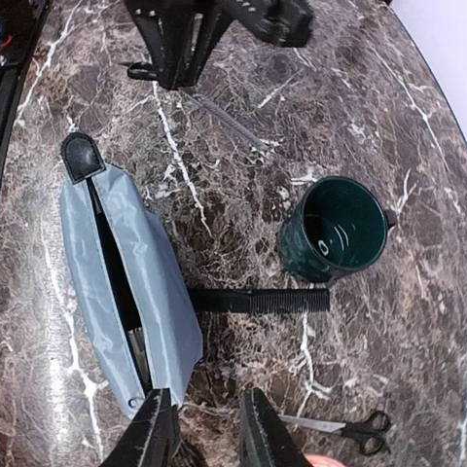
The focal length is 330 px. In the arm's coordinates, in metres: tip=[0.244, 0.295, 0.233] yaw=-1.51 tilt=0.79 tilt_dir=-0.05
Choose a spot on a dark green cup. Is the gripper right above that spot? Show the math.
Dark green cup: at (334, 235)
Spot straight below the gripper: (185, 372)
Offset right in the picture: about 0.165 m
Offset up in the picture: about 0.131 m
Picture right, in the arm's axes = (cos(yaw), sin(yaw)) = (cos(-1.51), sin(-1.51)) = (0.061, -0.998)
Picture up, in the arm's axes = (-sin(yaw), cos(yaw)) = (0.998, 0.061)
Move = offset right * picture right + offset up * picture up = 0.165 * (0.061, -0.998) + 0.131 * (0.998, 0.061) = (0.141, -0.157) m
Goal = tip + move = (0.244, 0.295) + (0.141, -0.157) = (0.385, 0.138) m
Distance to move = sqrt(0.141^2 + (-0.157)^2) = 0.211 m
Lined up (within 0.02 m)? 0.211 >= 0.02, so no
